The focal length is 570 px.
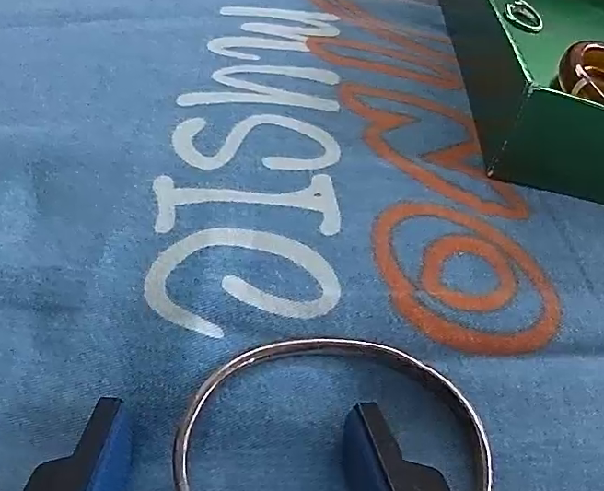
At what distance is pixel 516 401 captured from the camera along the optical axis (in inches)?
4.97

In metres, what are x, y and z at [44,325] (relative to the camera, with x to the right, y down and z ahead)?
(-0.060, 0.019, 0.122)

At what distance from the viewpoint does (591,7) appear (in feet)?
0.955

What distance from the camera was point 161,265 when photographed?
0.445 ft

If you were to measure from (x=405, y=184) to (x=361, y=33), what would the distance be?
8.6 centimetres

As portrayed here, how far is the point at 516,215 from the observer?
16.2cm

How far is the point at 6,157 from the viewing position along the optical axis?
15.4 centimetres

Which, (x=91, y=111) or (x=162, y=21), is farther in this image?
(x=162, y=21)

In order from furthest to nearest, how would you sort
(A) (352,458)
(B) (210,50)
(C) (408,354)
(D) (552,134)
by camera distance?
(B) (210,50) > (D) (552,134) > (C) (408,354) > (A) (352,458)

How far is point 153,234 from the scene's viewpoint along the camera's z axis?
14.1 centimetres

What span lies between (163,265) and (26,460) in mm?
57

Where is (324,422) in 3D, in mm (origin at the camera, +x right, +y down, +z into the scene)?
(5, 38, 118)

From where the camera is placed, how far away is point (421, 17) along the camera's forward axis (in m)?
0.235

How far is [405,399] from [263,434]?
0.033 metres

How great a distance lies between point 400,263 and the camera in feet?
0.477

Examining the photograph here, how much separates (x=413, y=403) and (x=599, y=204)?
0.335 feet

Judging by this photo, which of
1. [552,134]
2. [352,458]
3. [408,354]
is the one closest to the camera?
[352,458]

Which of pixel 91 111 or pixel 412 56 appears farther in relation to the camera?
pixel 412 56

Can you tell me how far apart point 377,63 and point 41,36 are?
0.429ft

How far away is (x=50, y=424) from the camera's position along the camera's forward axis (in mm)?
108

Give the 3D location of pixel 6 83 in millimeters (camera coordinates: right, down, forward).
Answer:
(-103, -59, 176)

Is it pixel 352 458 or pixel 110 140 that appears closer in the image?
pixel 352 458

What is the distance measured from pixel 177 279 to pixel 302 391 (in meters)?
0.040
